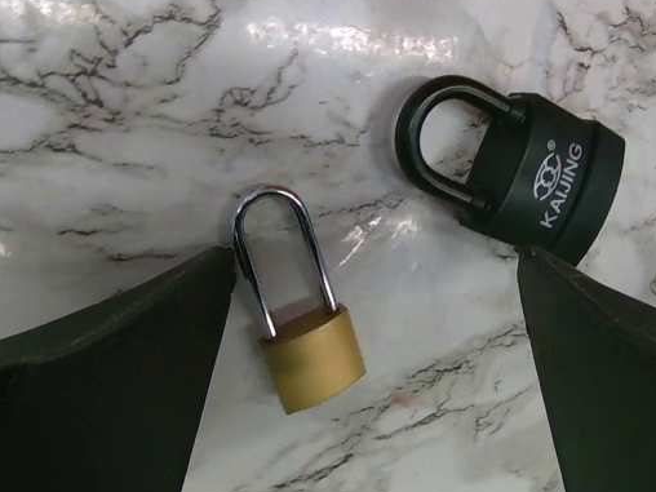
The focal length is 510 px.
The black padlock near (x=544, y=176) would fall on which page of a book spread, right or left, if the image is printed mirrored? Left.
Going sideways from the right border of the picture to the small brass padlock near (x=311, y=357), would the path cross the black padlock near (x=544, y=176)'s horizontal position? Yes.
